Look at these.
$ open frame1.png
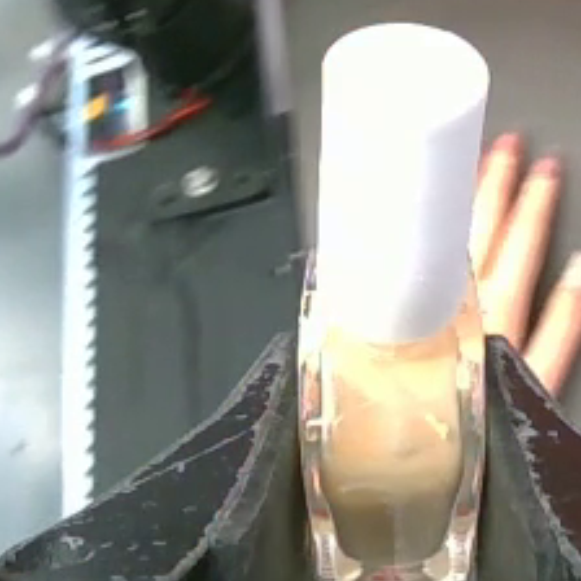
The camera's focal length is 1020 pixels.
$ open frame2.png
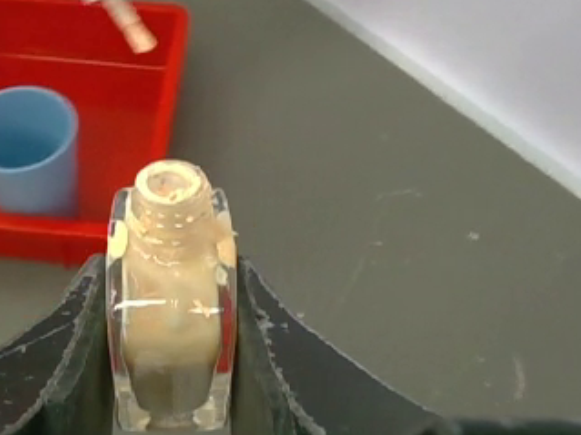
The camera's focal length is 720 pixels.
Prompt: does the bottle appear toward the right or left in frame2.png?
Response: Left

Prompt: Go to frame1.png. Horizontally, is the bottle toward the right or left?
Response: Right

